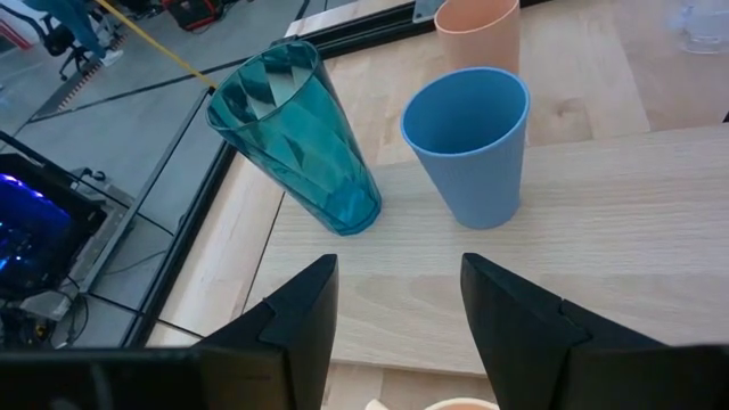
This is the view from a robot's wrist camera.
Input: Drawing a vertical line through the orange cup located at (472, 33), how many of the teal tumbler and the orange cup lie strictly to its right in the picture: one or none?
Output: none
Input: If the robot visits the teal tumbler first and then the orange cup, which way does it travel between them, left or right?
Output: right
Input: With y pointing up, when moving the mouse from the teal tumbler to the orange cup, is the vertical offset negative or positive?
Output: positive
